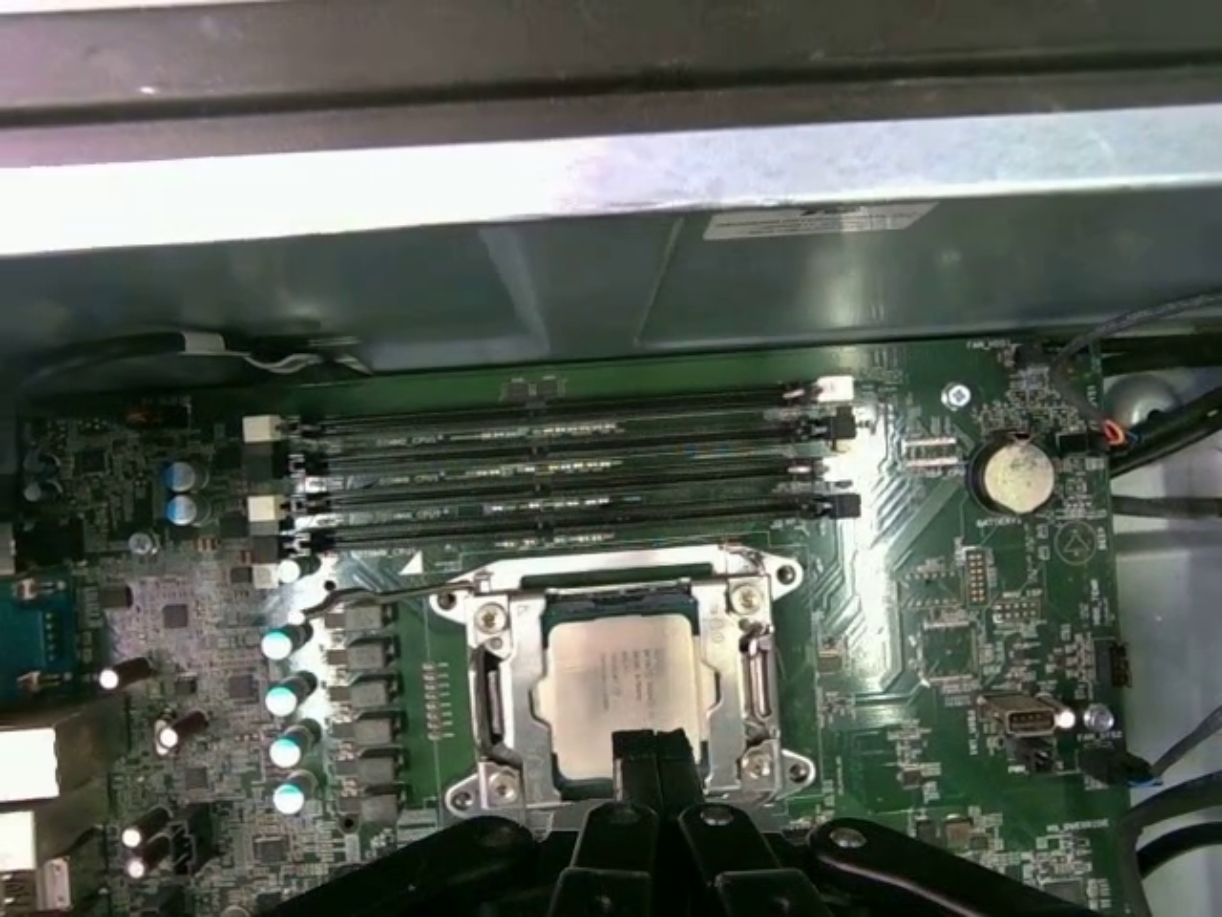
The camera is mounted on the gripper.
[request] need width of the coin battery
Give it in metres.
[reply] 0.023 meters
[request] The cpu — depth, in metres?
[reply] 0.202 meters
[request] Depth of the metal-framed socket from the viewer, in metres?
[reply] 0.207 meters
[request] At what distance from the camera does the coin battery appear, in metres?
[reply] 0.208 meters
